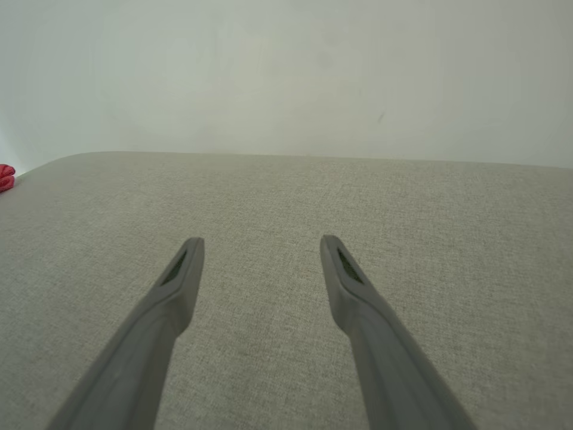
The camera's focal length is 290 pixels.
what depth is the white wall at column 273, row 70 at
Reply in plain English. I'd estimate 47.6 cm.
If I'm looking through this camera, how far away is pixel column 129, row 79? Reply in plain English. 58.7 cm, roughly.
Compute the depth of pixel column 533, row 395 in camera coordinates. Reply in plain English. About 11.0 cm.
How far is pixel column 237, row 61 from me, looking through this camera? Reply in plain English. I'd say 49.0 cm.
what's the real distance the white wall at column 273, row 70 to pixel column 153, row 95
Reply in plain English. Around 26.7 cm.
